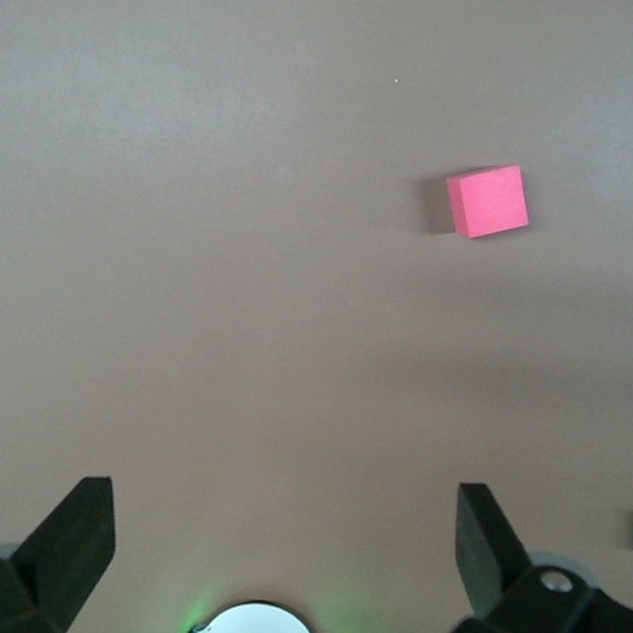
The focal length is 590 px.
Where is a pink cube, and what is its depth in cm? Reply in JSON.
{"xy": [487, 198], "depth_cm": 56.7}
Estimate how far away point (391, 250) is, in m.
0.635
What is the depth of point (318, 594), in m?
0.720
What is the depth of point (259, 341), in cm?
65.7
